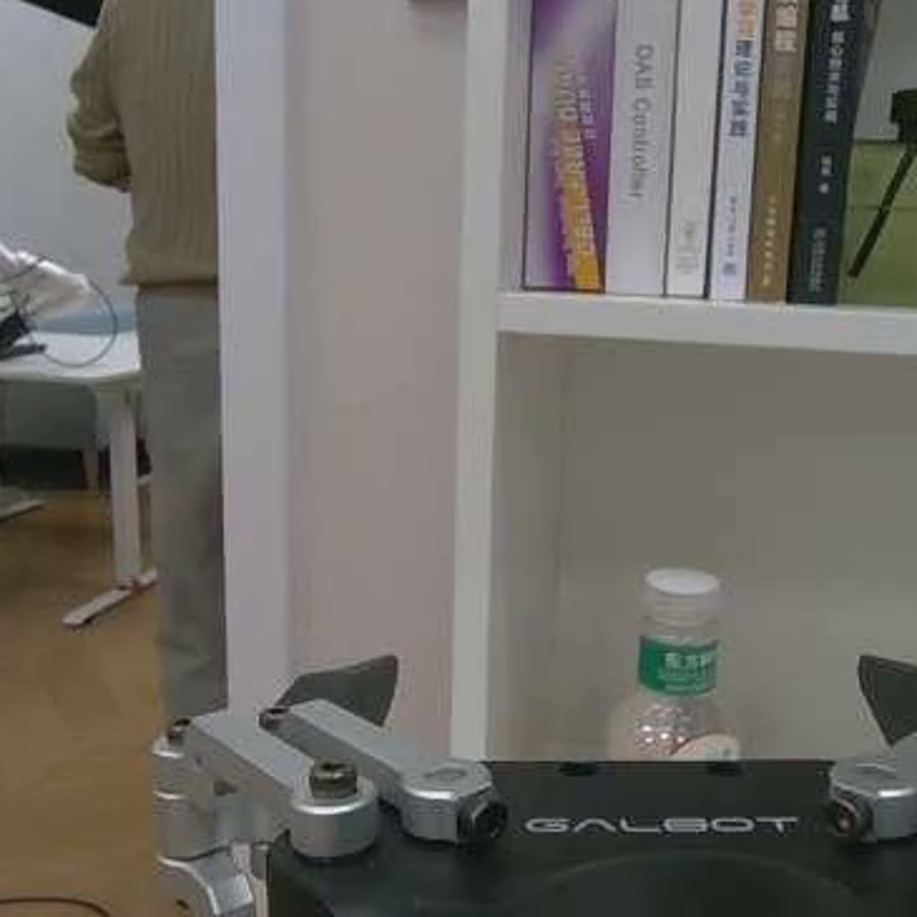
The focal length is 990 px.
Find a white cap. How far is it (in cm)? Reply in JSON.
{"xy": [684, 596], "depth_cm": 49.5}
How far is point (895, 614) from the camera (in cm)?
70.6
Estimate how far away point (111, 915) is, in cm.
162.3
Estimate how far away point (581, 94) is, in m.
0.494
